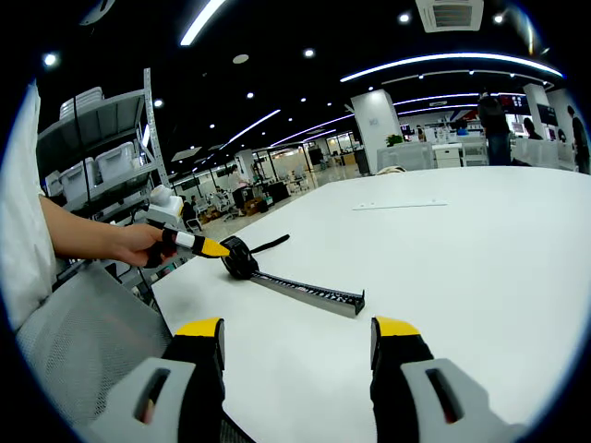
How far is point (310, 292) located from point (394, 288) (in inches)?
4.73

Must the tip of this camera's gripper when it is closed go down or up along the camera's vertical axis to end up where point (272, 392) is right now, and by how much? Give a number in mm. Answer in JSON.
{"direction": "down", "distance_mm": 101}

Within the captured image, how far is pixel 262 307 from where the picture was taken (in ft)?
0.933

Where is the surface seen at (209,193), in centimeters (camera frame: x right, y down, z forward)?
(-267.9, -105.7, 538.9)

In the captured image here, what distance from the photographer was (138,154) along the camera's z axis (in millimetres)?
1303

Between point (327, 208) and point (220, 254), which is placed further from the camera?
point (327, 208)

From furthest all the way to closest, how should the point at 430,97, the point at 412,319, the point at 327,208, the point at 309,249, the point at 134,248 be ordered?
the point at 430,97 > the point at 327,208 > the point at 309,249 > the point at 134,248 > the point at 412,319

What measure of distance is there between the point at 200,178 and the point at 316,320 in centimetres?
605.0

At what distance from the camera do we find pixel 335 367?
0.510ft

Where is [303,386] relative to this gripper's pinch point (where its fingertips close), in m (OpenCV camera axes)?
(0.001, 0.091, 0.018)

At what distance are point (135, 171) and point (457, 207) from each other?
1385 mm

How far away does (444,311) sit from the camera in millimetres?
161

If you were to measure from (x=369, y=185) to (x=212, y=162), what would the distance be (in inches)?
222.49

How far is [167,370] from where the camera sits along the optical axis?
0.064m

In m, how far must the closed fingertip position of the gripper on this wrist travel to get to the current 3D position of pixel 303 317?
0.128

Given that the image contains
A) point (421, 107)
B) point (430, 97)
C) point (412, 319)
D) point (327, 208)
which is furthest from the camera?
point (421, 107)

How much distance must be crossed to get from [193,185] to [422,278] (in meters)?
6.087

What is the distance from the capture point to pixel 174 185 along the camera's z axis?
4.834 metres

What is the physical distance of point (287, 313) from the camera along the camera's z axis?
25.8 cm

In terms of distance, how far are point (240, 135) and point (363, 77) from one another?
3.838 meters

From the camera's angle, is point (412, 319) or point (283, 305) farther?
point (283, 305)

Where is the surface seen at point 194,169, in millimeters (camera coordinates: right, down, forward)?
(-3127, -1782, 5108)

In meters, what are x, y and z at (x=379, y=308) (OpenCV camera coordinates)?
(0.099, 0.099, 0.212)

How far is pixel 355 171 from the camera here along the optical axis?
17.281 feet

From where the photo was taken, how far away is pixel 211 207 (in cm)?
534.3

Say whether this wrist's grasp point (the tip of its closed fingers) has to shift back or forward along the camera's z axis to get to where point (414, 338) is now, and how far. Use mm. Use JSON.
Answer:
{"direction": "back", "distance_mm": 24}

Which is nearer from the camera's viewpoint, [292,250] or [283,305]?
[283,305]
